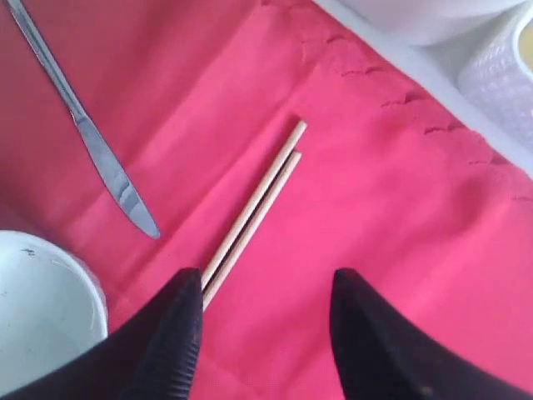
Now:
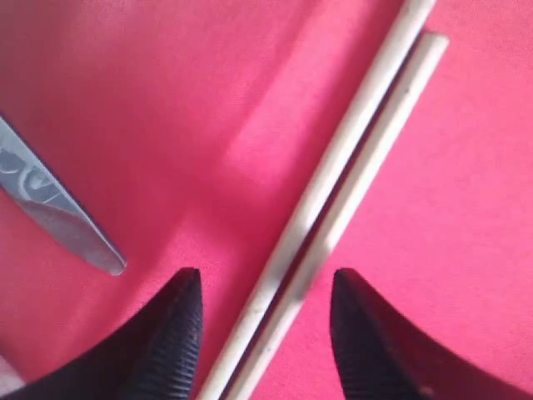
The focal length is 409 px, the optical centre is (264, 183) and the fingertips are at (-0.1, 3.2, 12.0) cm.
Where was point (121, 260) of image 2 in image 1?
[157, 231]
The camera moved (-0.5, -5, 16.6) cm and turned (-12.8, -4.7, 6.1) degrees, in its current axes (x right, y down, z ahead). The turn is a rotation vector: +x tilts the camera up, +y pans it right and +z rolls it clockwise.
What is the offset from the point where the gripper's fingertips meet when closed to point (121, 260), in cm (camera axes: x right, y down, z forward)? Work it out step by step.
Match in image 1: (157, 231)
Lens distortion: small
With the camera's turn undone = (157, 231) rotated by (12.8, 4.7, -6.1) degrees = (193, 148)
Disparity in y = 148 - 260 = -112 px
Pixels from centre = 148 - 183 = -35 px
Depth = (focal length × move down - pixels from centre × move ahead) / disparity = (409 × (-5) - (-35) × 16.6) / (-112) = (-2045 - (-581)) / (-112) = -1464 / (-112) = 13.1 cm
Right of the camera = (x - centre x) × depth / focal length = (121 - 264) × 13.1 / 409 = -4.6 cm
Down from the camera = (y - centre y) × depth / focal length = (260 - 183) × 13.1 / 409 = 2.5 cm
From the fingertips = (right, down, depth) - fingertips = (-4.6, 2.5, 13.1) - (-0.1, 3.2, 12.0) = (-4.5, -0.7, 1.1) cm
Between the fingers? maybe
